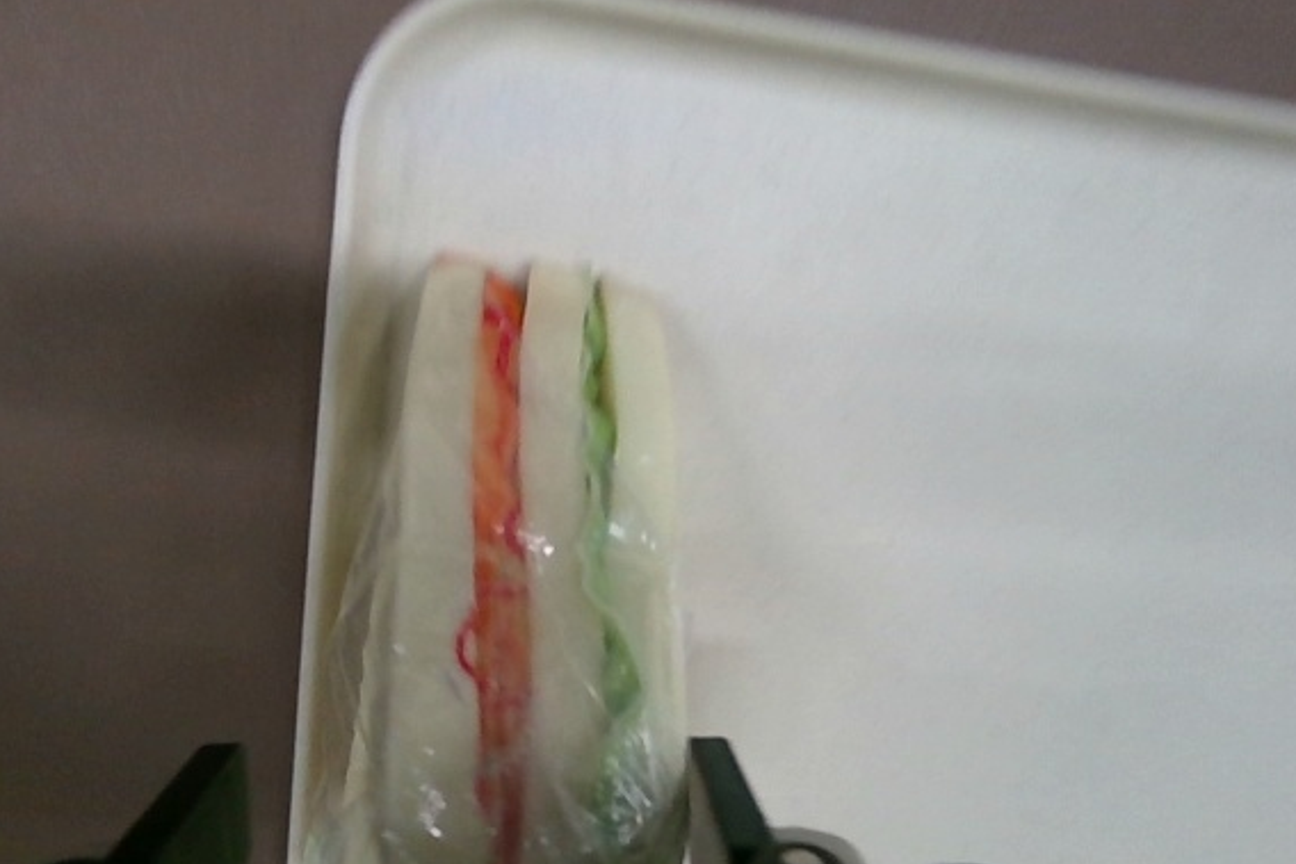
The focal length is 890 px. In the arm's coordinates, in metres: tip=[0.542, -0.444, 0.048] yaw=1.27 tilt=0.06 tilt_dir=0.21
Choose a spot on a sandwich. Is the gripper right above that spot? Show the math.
Sandwich: pixel (528, 600)
Where the gripper would land: (522, 757)
Error right in the picture: about 0.002 m
Error up in the picture: about 0.036 m
Picture right, in the arm's axes = (cos(yaw), sin(yaw)) = (cos(1.27), sin(1.27)) = (0.296, 0.955)
Picture up, in the arm's axes = (-sin(yaw), cos(yaw)) = (-0.955, 0.296)
Move = error right * picture right + error up * picture up = 0.002 * (0.296, 0.955) + 0.036 * (-0.955, 0.296) = (-0.034, 0.013) m
Target = tip + move = (0.542, -0.444) + (-0.034, 0.013) = (0.508, -0.431) m
Distance to move = sqrt((-0.034)^2 + 0.013^2) = 0.036 m
Lined up (within 0.02 m)? 0.036 >= 0.02, so no
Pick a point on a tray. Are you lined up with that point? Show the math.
Tray: pixel (948, 372)
Where the gripper would land: (522, 757)
Error right in the picture: about 0.092 m
Error up in the picture: about 0.066 m
Picture right, in the arm's axes = (cos(yaw), sin(yaw)) = (cos(1.27), sin(1.27)) = (0.296, 0.955)
Picture up, in the arm's axes = (-sin(yaw), cos(yaw)) = (-0.955, 0.296)
Move = error right * picture right + error up * picture up = 0.092 * (0.296, 0.955) + 0.066 * (-0.955, 0.296) = (-0.036, 0.107) m
Target = tip + move = (0.542, -0.444) + (-0.036, 0.107) = (0.506, -0.337) m
Distance to move = sqrt((-0.036)^2 + 0.107^2) = 0.113 m
Lined up (within 0.02 m)? 0.113 >= 0.02, so no
